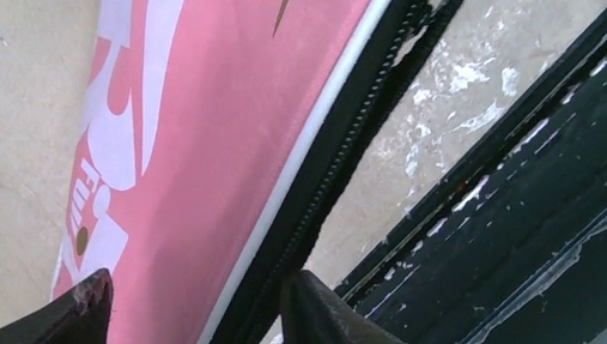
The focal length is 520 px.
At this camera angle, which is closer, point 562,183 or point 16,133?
point 16,133

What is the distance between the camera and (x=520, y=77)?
278 mm

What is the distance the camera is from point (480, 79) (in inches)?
10.86

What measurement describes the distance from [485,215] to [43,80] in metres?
0.24

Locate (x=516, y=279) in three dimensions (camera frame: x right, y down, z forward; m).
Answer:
(0.114, 0.059, 0.294)

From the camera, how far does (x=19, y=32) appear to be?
0.25m

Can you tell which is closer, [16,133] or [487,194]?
[16,133]

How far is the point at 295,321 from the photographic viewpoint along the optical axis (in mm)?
139

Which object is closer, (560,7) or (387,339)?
(387,339)

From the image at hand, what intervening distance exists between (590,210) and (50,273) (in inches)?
11.60

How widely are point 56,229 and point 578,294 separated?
0.942 feet

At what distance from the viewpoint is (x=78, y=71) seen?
0.25 metres

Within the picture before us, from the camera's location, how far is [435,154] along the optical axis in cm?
28.1

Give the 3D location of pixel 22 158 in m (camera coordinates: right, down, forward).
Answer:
(-0.151, -0.007, 0.258)

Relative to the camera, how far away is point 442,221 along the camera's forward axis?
0.29 m

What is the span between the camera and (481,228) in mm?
288

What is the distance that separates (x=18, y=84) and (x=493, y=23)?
0.24m
